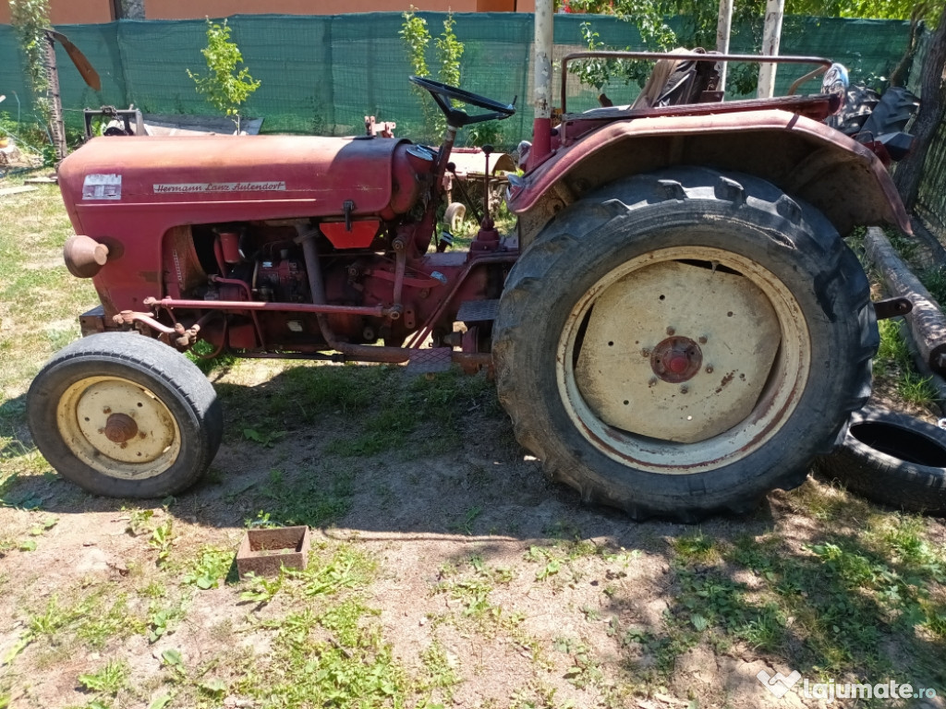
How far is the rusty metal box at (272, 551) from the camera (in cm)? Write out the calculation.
Opposite edges: (236, 554), (309, 549)
True span ≈ 26.9 cm
Span in pixels = sqrt((309 - 236)^2 + (554 - 549)^2) = 73 px
Focal length ≈ 710 px
Distance from the camera = focal length * true span / span in pixels = 710 * 26.9 / 73 = 261.6 cm
